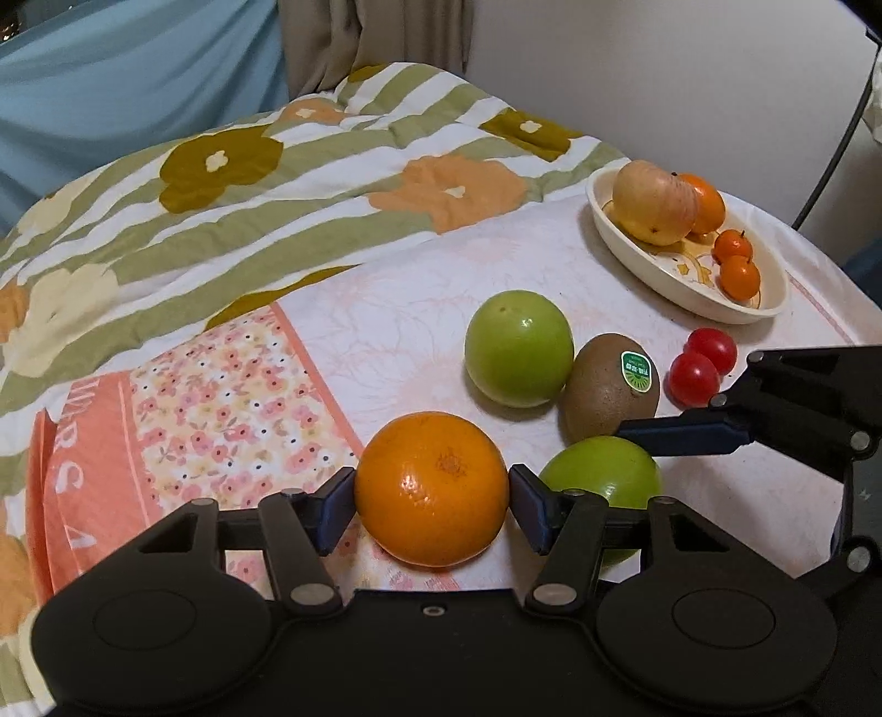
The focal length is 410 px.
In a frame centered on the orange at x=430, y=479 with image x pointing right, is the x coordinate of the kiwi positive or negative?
Positive

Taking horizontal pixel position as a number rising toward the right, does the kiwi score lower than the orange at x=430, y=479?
No

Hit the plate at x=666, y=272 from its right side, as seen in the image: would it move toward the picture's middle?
Yes

